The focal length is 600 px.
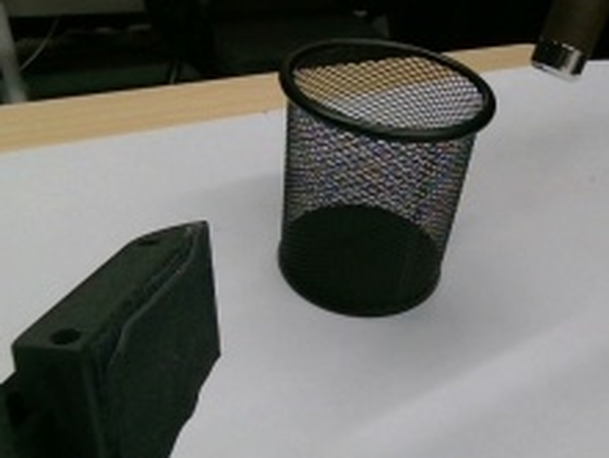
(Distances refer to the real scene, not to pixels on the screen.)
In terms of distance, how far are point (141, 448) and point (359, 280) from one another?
0.190 meters

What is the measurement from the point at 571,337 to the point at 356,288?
0.108 meters

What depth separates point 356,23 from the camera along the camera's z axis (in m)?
1.231

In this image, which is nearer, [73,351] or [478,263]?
[73,351]

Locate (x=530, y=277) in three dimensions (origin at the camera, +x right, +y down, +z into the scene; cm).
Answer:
(12.1, 2.6, 30.6)

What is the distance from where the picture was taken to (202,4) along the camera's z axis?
1.000 metres

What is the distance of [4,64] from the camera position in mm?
1566

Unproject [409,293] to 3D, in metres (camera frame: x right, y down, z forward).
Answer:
(0.049, 0.030, 0.276)

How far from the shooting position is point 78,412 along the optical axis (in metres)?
0.074

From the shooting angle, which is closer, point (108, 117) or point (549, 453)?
point (549, 453)

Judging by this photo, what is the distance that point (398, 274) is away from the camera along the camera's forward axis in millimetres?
266

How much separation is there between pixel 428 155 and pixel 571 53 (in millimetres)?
62

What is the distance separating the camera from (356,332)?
0.269 meters

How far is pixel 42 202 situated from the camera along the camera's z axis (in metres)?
0.332

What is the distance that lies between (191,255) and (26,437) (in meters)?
0.035

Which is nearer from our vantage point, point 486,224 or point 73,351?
point 73,351

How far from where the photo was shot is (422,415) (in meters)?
0.234
